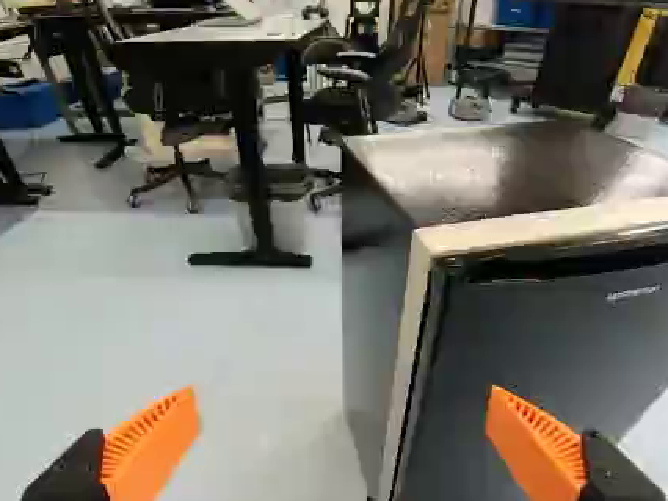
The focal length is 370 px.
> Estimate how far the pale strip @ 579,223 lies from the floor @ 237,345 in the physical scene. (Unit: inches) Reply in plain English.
Around 46.6 in.
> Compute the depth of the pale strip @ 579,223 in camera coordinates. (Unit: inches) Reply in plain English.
16.3 in or so.
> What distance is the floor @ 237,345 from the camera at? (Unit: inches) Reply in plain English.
Depth: 53.0 in.
